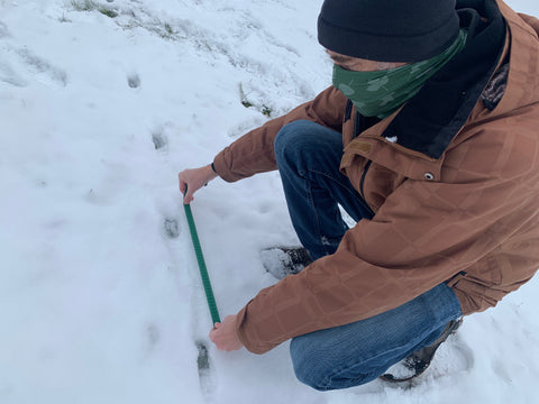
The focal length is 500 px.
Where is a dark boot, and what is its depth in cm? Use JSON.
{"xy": [421, 357], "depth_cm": 138.7}
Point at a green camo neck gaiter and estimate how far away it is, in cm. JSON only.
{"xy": [391, 82], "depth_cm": 98.1}
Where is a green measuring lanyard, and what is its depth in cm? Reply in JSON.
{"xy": [201, 264], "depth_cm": 138.5}
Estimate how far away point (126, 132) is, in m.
1.677
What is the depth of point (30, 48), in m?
1.798
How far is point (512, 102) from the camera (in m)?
0.891
